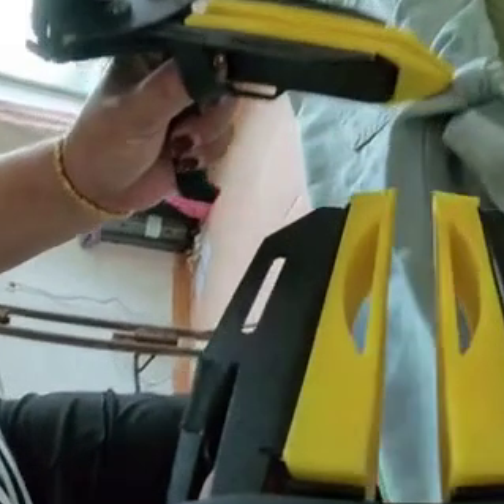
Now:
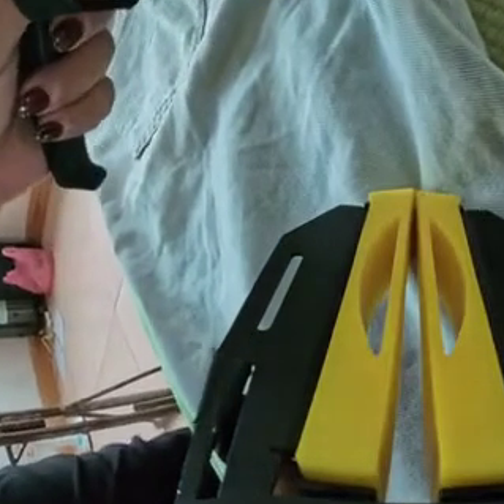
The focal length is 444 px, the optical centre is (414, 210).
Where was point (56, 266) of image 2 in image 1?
[215, 196]
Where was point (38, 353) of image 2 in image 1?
[181, 270]
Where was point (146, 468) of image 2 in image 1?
hidden
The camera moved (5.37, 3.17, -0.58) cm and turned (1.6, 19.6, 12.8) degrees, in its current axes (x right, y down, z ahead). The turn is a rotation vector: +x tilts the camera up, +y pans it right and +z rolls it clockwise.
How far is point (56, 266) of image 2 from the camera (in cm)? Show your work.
Same point in image 1: (215, 196)
Lens distortion: too large to triangulate
Depth ≈ 249.0 cm
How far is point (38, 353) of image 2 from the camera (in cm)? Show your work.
Same point in image 1: (181, 270)
Lens distortion: too large to triangulate
Depth ≈ 262.1 cm
